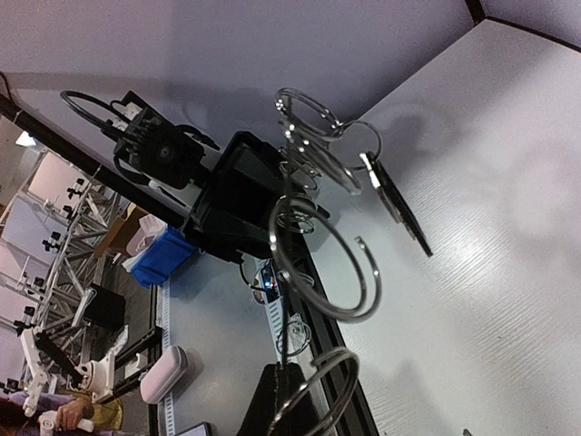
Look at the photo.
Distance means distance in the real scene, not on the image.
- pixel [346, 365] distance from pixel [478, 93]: 0.547 m.
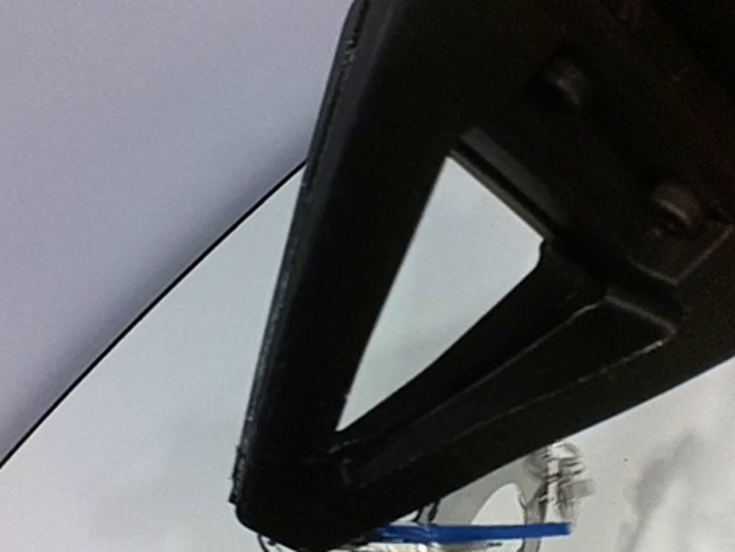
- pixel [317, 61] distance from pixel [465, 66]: 0.741 m.
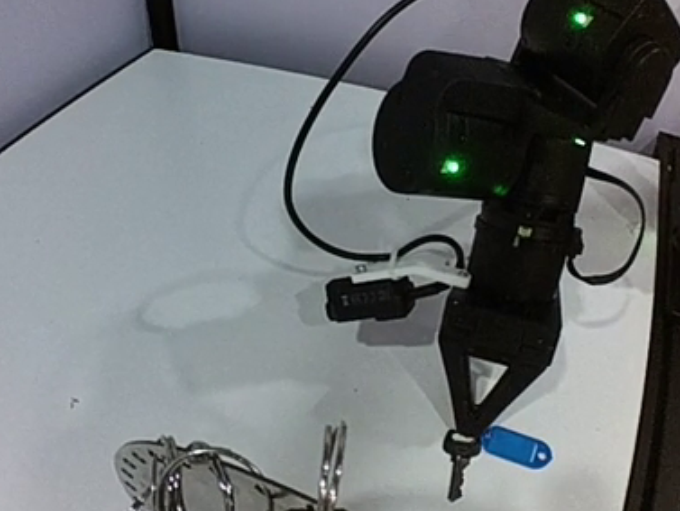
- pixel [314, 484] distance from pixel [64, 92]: 0.632 m.
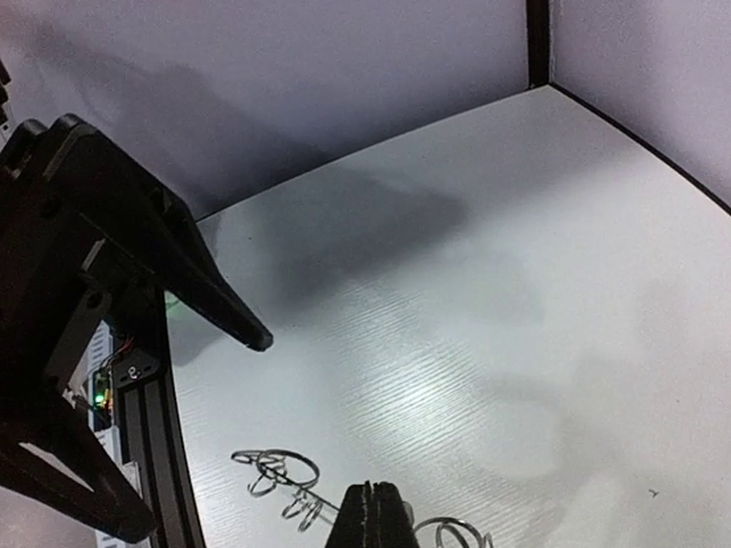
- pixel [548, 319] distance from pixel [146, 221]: 0.398 m.
